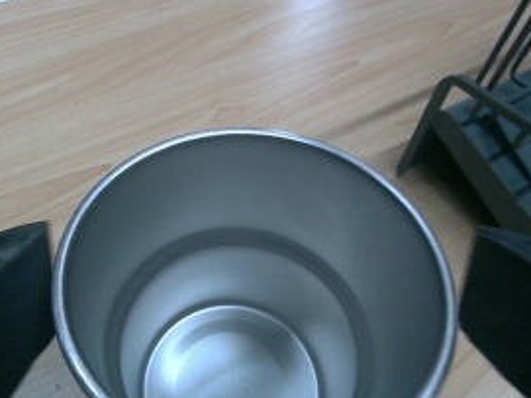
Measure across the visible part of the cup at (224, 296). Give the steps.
True size ≈ 7.0 cm
Edges: (53, 296), (453, 296)
Size in the image = 453 - 53 = 400 px
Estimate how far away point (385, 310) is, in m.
0.105
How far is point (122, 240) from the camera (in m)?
0.111
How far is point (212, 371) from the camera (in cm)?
13.7
